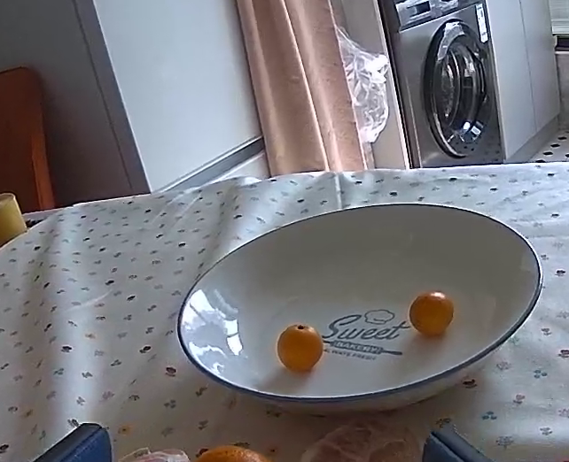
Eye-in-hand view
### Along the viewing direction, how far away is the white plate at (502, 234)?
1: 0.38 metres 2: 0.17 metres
1: 0.38 metres

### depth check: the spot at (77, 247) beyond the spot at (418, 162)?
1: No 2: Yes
1: No

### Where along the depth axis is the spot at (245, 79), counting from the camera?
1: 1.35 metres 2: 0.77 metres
1: 1.35 metres

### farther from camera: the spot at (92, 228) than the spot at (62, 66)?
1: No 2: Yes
1: No

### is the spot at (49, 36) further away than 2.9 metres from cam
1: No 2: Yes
1: No

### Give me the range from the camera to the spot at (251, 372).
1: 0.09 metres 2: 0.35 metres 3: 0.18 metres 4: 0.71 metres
2: 0.35 metres

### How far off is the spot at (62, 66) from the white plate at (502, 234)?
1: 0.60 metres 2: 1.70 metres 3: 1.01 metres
3: 1.01 metres

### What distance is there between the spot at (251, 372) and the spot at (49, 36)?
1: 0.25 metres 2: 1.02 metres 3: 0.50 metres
2: 1.02 metres

